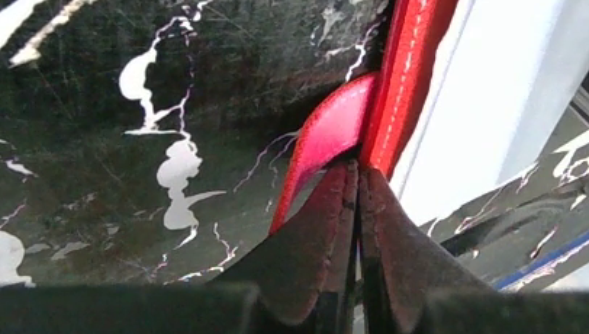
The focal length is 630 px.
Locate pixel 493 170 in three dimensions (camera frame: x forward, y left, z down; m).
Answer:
(0.176, -0.057, 0.001)

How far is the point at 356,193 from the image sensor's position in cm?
12.6

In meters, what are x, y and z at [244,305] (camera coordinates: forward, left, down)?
(0.037, 0.003, 0.008)

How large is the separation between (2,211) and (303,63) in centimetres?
5.5

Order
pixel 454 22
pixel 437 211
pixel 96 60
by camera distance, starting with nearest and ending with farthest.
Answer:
pixel 96 60 < pixel 454 22 < pixel 437 211

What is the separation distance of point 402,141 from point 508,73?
28 millimetres

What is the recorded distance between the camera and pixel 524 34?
0.411 ft

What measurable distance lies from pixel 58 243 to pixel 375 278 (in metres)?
0.064

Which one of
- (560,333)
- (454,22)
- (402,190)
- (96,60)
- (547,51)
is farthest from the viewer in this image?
(402,190)

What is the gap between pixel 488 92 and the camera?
137mm

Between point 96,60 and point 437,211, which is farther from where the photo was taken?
point 437,211

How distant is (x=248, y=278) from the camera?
0.086m

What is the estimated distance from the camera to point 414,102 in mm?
129

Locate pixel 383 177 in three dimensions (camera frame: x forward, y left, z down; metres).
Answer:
(0.132, -0.019, 0.002)

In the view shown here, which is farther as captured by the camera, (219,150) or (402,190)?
(402,190)

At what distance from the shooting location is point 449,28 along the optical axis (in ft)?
0.376

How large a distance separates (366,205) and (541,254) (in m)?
0.268

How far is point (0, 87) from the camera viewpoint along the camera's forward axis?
0.289 ft

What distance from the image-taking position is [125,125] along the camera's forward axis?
105mm

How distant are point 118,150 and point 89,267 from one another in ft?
0.111

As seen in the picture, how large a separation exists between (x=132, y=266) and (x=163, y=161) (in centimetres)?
3.2

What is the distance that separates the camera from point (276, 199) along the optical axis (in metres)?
0.148

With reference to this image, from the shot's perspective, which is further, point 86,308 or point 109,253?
point 109,253
